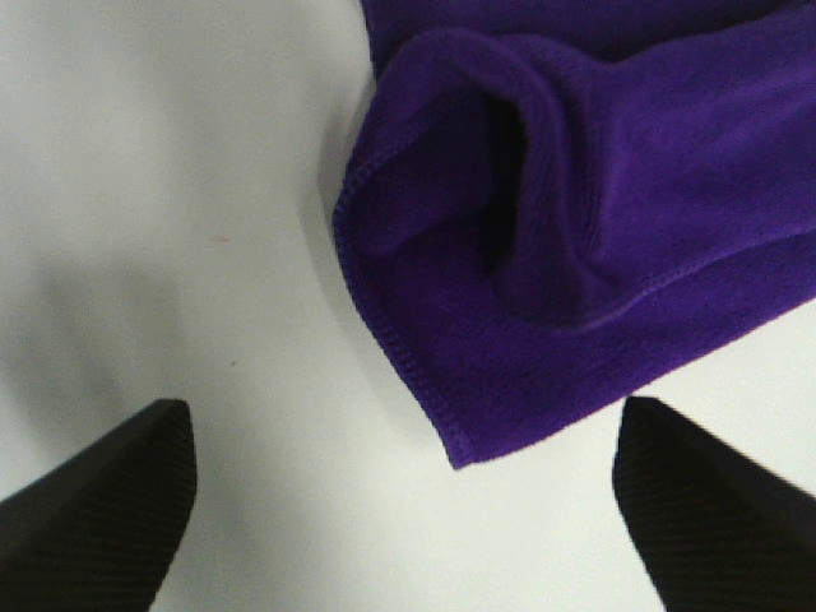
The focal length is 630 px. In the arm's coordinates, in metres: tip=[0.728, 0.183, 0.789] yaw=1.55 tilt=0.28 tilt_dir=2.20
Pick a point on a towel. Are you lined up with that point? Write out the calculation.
Towel: at (576, 207)
Going straight down, the gripper lands at: (355, 351)
Offset right in the image ≈ 0.055 m
Offset up in the image ≈ 0.042 m
Image right, in the arm's axes = (cos(yaw), sin(yaw)) = (cos(1.55), sin(1.55)) = (0.021, 1.000)
Image up, in the arm's axes = (-sin(yaw), cos(yaw)) = (-1.000, 0.021)
Move = offset right × image right + offset up × image up = 0.055 × (0.021, 1.000) + 0.042 × (-1.000, 0.021) = (-0.041, 0.056) m
New position = tip + move = (0.728, 0.183) + (-0.041, 0.056) = (0.687, 0.239) m
Length of the move = √((-0.041)² + 0.056²) = 0.069 m
Lined up (within 0.02 m)? 0.069 ≥ 0.02, so no
